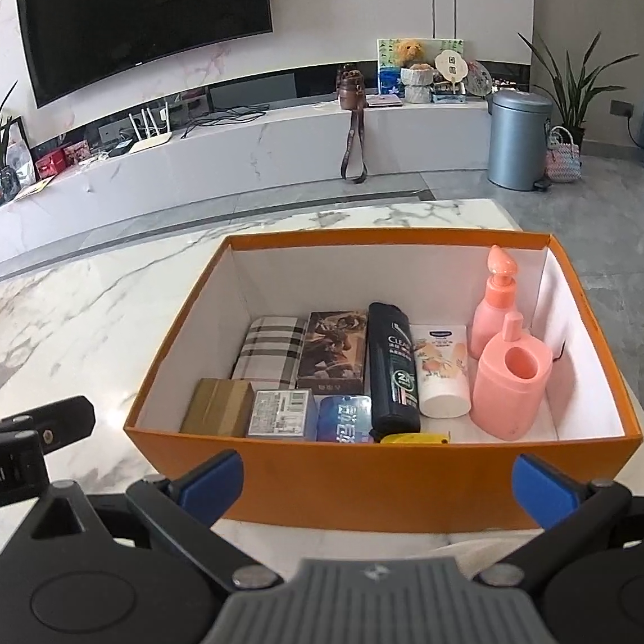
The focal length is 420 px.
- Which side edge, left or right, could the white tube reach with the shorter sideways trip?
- right
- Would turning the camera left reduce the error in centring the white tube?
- no
